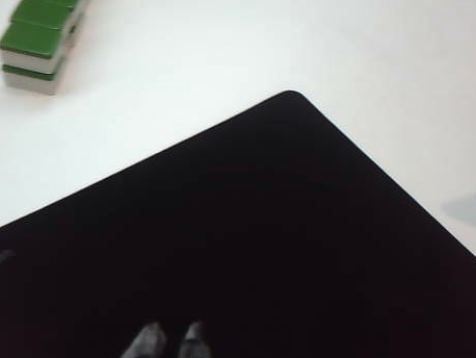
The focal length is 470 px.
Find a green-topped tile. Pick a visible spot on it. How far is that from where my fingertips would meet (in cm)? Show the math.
Where the fingertips would meet: at (169, 347), depth ≈ 9.5 cm
Green-topped tile: at (23, 37), depth ≈ 39.4 cm
Forward = object depth − fingertip depth = 39.4 − 9.5 = 29.9 cm
Right of the fingertips ≈ -15.1 cm
Down from the fingertips ≈ -13.8 cm
Straight-line distance = √(forward² + right² + down²) = √(29.9² + (-15.1)² + (-13.8)²) = 36.2 cm
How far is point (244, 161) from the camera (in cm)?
41.5
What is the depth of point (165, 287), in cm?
33.0
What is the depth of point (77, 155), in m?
0.388
